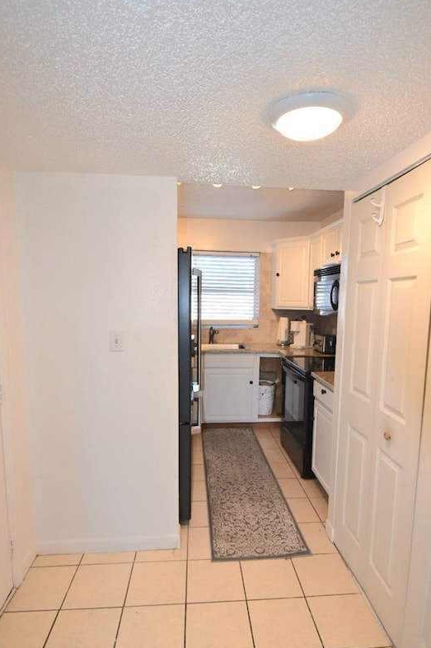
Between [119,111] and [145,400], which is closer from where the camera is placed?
[119,111]

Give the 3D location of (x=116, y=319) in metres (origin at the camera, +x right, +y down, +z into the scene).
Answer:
(-0.56, -0.02, 1.94)

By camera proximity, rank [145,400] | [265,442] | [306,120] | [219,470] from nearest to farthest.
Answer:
[306,120] → [145,400] → [219,470] → [265,442]

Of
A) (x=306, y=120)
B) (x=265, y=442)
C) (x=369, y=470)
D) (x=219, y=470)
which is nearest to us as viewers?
(x=306, y=120)

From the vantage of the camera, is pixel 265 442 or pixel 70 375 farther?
pixel 265 442

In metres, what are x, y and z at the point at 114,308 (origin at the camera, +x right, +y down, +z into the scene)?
(-0.56, -0.08, 1.94)

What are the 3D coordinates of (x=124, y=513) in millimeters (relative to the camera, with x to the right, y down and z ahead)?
(-555, 1158, 1999)

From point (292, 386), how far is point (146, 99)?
8.45ft

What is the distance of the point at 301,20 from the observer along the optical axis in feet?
2.85

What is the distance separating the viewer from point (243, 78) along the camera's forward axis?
108cm

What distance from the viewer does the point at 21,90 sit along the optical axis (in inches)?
47.0

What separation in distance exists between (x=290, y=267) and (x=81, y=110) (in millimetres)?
2861

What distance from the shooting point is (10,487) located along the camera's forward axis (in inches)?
66.9

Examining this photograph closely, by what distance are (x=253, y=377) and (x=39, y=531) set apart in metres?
2.44

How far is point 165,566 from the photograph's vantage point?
1.87 m

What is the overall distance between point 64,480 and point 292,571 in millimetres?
1427

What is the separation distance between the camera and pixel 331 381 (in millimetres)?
2401

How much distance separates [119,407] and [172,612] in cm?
107

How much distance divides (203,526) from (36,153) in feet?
7.75

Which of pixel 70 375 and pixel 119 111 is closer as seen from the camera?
pixel 119 111

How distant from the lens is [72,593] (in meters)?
1.69

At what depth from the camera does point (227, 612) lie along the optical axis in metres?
1.57

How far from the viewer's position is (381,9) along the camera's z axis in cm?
83
